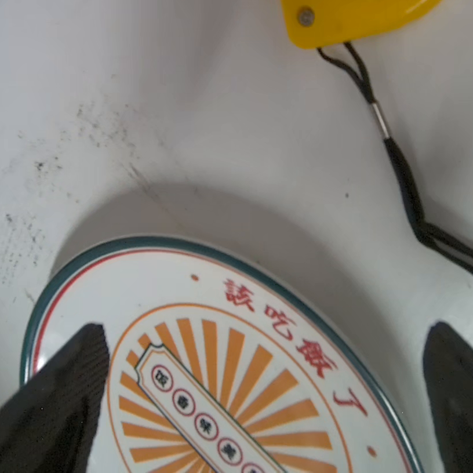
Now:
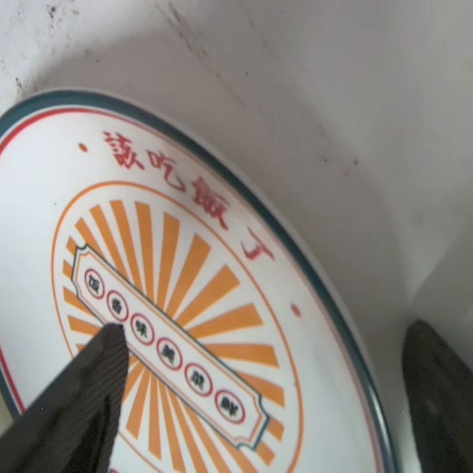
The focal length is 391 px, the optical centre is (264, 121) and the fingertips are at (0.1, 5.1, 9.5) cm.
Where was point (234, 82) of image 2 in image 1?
[177, 214]
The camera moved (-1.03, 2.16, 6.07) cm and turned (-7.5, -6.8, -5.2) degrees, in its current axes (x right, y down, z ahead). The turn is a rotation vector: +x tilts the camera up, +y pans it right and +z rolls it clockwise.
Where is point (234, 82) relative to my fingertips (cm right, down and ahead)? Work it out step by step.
In image 1: (177, 214)
Lens distortion: small, but non-square pixels can throw off triangulation
Depth by eye ≈ 10.7 cm
Right of the camera = (x − centre x) × depth ÷ focal length = (234 − 264) × 10.7 ÷ 391 = -0.8 cm
Down from the camera = (y − centre y) × depth ÷ focal length = (82 − 121) × 10.7 ÷ 391 = -1.1 cm
From the fingertips = (right, down, depth) − fingertips = (-0.8, -1.1, 10.7) − (0.1, 5.1, 9.5) = (-0.9, -6.2, 1.2) cm
Between the fingers? no
